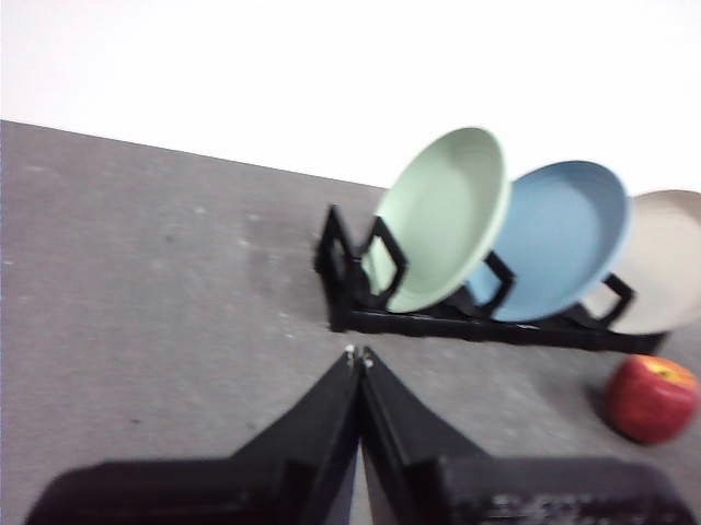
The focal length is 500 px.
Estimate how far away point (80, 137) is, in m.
0.709
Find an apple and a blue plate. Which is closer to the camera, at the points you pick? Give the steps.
Apple: pixel (651, 401), depth ≈ 41.7 cm
Blue plate: pixel (561, 237), depth ≈ 51.9 cm
Comparison: 41.7 < 51.9
Closer: apple
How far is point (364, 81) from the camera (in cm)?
76.6
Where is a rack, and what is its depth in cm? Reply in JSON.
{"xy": [356, 308], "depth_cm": 47.5}
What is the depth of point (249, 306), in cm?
46.6
